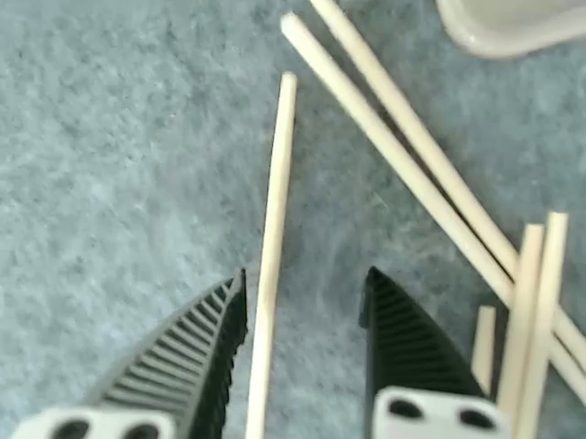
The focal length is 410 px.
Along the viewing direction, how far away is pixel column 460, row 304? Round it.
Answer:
Somewhere near 0.13 m.
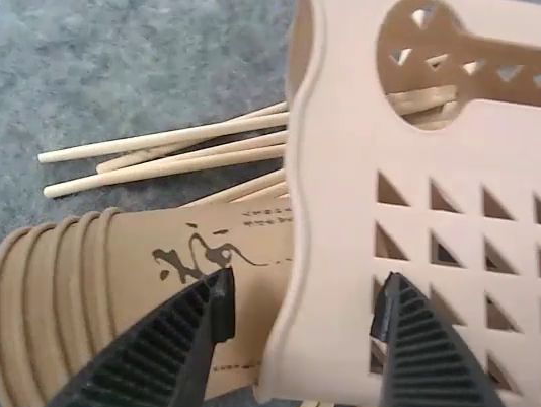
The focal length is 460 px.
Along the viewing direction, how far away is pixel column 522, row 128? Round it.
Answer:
Somewhere near 0.17 m.
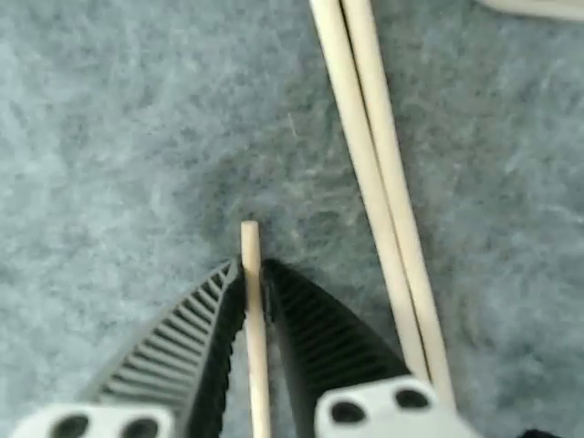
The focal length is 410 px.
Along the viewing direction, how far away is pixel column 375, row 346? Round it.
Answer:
Somewhere near 0.09 m.
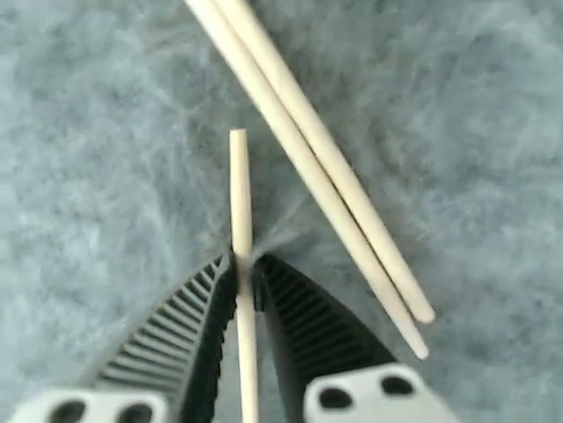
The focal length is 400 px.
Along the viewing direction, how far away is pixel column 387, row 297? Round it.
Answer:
Somewhere near 0.13 m.
